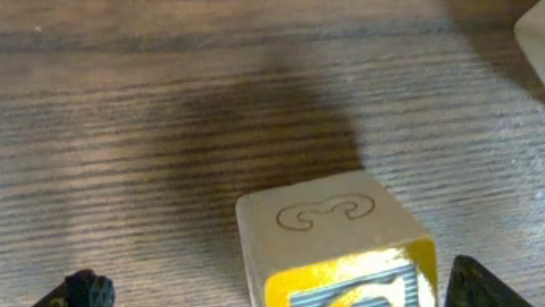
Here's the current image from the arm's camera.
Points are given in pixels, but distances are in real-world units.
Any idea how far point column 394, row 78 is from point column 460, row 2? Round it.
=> 2 cm.
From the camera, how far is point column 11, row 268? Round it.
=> 11 cm.
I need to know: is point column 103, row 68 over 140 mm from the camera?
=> No.
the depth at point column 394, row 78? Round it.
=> 11 cm.
